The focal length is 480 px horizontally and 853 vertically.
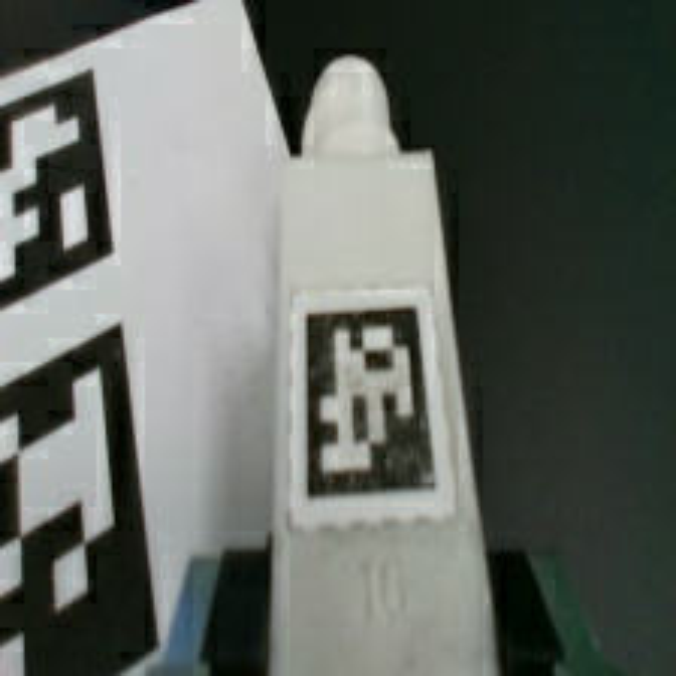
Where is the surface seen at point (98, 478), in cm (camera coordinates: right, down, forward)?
(-5.3, 1.8, 10.3)

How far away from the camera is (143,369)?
0.113 metres

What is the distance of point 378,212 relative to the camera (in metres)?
0.087

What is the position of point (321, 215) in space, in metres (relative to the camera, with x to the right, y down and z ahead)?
(-0.004, -0.012, 0.088)

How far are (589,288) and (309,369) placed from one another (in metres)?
0.085

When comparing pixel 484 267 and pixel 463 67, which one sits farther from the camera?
pixel 463 67

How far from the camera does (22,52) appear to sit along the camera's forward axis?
6.02 inches

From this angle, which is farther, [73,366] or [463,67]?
[463,67]

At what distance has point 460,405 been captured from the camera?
77mm

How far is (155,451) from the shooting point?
0.105 metres

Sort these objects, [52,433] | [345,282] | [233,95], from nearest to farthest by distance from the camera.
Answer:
[345,282]
[52,433]
[233,95]

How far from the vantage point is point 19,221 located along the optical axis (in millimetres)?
128

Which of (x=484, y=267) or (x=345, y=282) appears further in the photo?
(x=484, y=267)

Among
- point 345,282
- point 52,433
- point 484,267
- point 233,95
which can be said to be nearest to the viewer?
point 345,282

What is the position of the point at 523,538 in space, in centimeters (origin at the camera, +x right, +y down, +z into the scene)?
(3.8, 2.5, 10.1)

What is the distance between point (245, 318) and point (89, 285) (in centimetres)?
4.0

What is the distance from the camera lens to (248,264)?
125mm

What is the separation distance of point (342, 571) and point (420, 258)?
38 millimetres

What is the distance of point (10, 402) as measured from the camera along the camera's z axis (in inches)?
4.28

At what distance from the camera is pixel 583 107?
0.497 ft

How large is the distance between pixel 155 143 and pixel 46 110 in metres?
0.035

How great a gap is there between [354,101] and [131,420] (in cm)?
6.4

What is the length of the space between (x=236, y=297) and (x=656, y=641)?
101 mm
